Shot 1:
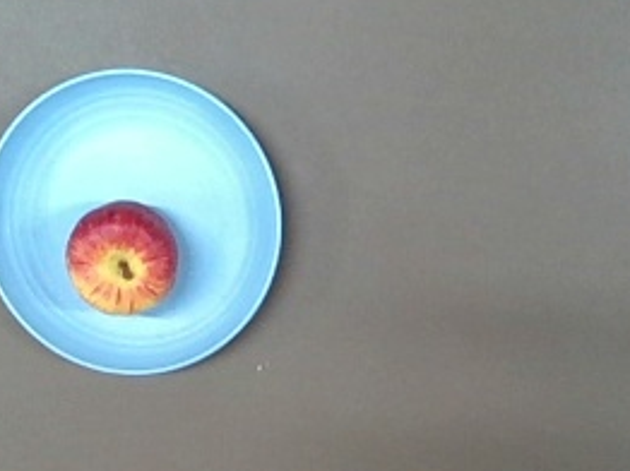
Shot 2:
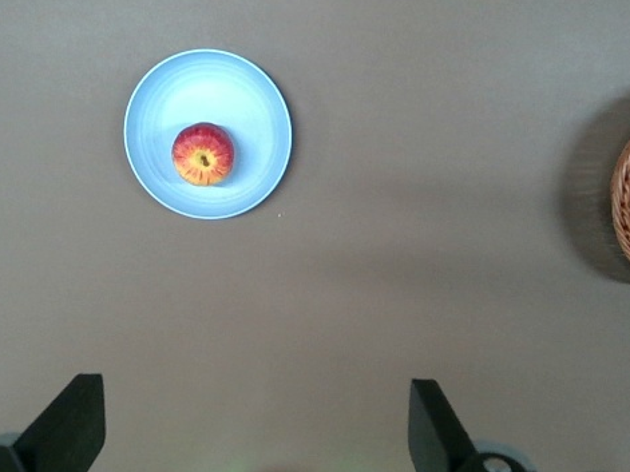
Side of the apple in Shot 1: left.
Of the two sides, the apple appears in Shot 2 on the left.
